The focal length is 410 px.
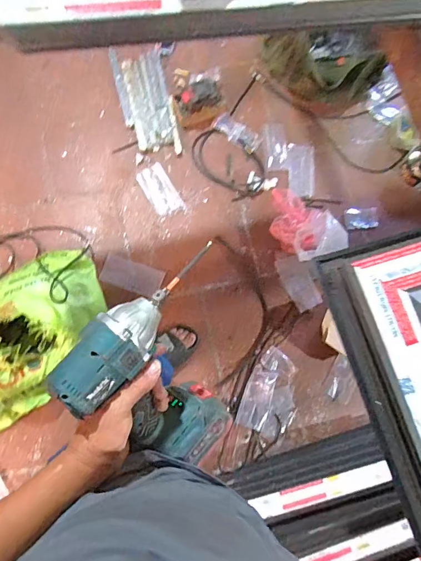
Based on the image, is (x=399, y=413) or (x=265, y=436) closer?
(x=399, y=413)

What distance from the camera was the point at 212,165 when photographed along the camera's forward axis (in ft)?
4.673

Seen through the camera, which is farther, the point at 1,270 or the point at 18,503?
the point at 1,270

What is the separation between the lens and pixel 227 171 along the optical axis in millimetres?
1419

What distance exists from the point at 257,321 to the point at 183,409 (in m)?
0.835

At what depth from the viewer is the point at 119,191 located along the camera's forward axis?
54.66 inches

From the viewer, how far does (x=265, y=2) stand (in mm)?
532

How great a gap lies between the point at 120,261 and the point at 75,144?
18.12 inches

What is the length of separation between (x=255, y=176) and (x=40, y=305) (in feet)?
2.610

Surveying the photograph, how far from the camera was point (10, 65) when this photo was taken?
1.465 meters

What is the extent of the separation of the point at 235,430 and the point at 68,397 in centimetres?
95.1

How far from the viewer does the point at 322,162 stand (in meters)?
1.506

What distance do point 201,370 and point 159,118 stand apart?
0.870 meters

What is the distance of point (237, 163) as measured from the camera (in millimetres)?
1428

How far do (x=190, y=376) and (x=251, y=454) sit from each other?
295mm

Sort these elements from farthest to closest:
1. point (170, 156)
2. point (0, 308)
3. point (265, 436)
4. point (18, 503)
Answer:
point (170, 156), point (265, 436), point (0, 308), point (18, 503)

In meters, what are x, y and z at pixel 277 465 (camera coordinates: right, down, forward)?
(0.194, 0.531, 1.188)

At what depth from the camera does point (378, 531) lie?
38.19 inches

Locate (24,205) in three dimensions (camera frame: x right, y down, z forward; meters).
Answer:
(-0.607, -0.244, 1.351)

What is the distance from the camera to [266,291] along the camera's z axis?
133.0 centimetres

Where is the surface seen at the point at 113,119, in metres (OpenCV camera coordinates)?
(-0.342, -0.566, 1.450)

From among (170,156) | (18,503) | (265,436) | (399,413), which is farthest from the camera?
(170,156)

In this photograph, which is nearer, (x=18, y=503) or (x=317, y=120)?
(x=18, y=503)
